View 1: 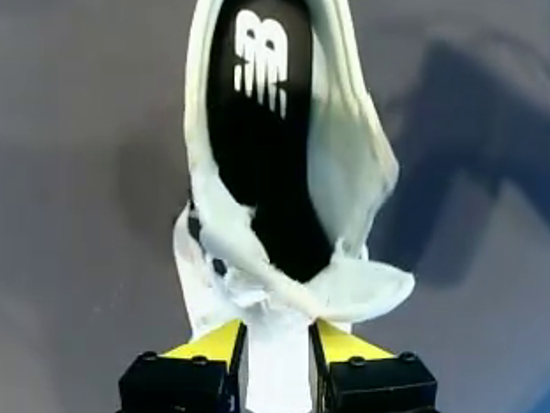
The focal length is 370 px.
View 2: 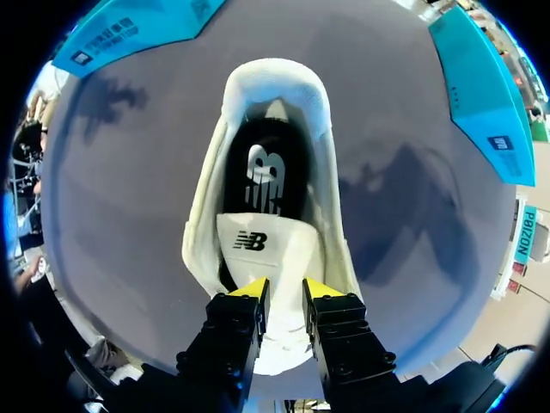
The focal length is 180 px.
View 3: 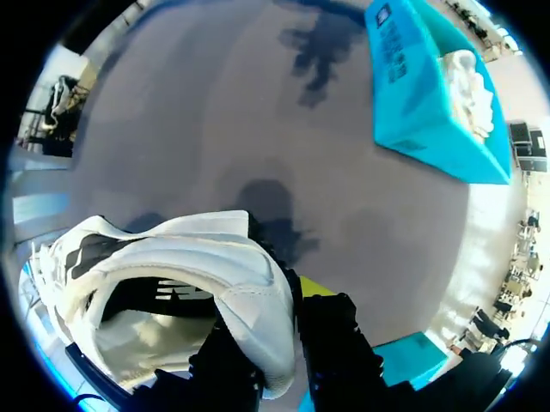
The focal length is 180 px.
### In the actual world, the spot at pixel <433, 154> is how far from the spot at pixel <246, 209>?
roughly 280mm

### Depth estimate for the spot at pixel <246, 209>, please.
roughly 228mm

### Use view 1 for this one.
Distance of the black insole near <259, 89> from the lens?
roughly 195mm

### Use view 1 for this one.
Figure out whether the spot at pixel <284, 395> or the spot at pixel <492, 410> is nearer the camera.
the spot at pixel <284, 395>

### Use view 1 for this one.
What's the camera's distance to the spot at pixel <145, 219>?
roughly 240mm

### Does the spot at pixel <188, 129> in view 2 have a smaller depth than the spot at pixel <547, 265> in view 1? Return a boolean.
true

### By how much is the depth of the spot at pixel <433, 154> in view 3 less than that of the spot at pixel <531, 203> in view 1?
74mm

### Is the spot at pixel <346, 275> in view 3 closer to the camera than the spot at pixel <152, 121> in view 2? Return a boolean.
false

